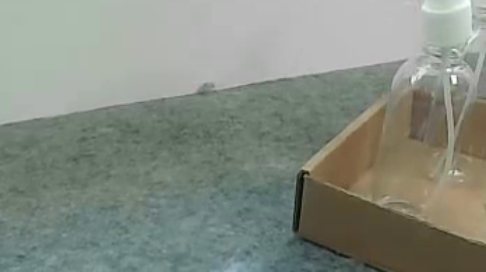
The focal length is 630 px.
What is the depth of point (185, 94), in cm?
49.1
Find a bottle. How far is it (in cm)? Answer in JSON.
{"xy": [419, 161], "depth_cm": 34.5}
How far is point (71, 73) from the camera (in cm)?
44.6
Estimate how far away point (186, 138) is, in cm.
43.3
